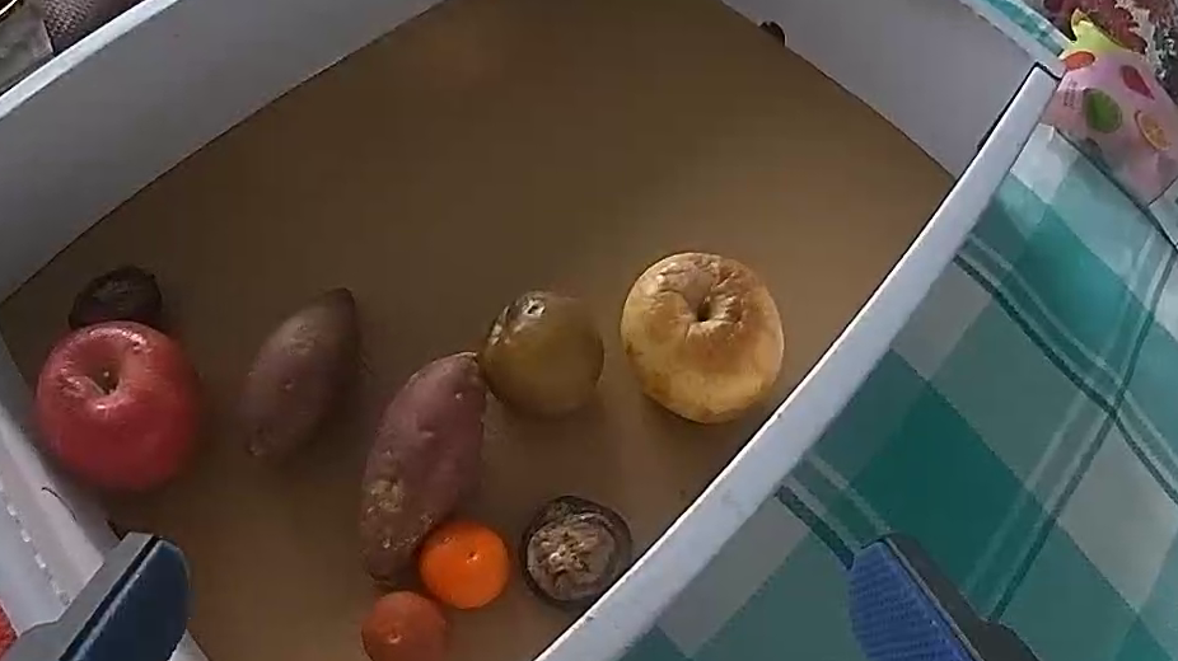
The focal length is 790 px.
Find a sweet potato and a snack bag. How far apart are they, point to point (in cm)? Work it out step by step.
Sweet potato: pixel (421, 469), depth ~ 27.2 cm
Snack bag: pixel (1113, 107), depth ~ 38.6 cm
Offset in the image plane ~ 46.2 cm
Depth offset = 38.6 - 27.2 = 11.4 cm
Total distance = sqrt(offset in the image plane**2 + depth offset**2) = sqrt(46.2**2 + 11.4**2) = 47.6 cm
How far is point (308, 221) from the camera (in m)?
0.354
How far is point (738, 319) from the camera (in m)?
0.284
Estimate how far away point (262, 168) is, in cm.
36.6
